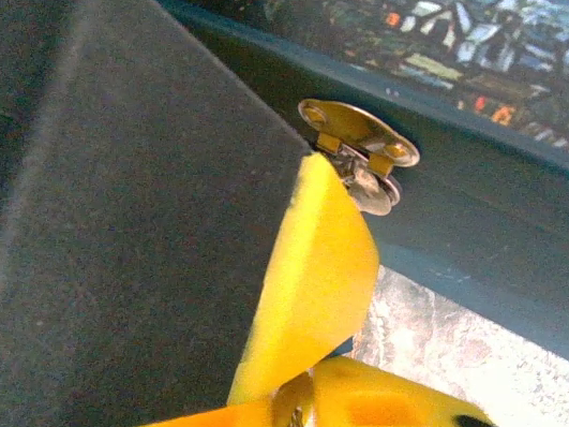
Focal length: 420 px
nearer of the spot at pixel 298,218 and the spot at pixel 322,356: spot at pixel 298,218
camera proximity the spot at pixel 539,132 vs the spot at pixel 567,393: spot at pixel 539,132
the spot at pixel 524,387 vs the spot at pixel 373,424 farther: spot at pixel 524,387
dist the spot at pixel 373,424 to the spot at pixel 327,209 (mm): 39
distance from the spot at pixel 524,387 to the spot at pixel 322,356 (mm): 130
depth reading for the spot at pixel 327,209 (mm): 62
